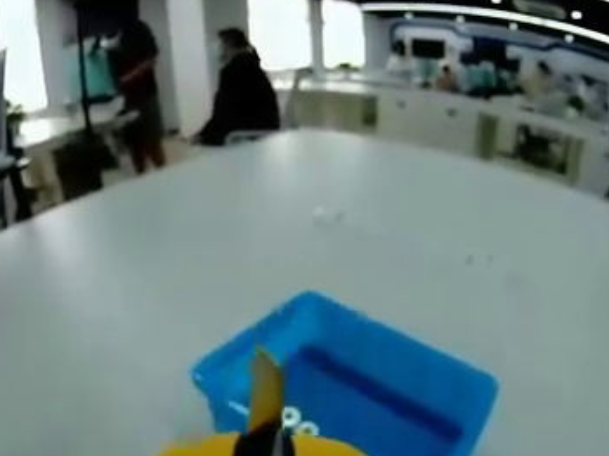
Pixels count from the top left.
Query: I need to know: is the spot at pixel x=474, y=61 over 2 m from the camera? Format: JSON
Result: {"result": true}
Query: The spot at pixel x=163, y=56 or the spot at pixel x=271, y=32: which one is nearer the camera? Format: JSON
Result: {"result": "spot at pixel x=163, y=56"}
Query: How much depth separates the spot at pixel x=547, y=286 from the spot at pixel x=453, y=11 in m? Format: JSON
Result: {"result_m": 4.32}
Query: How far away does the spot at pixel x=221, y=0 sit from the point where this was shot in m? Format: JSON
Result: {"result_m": 3.22}
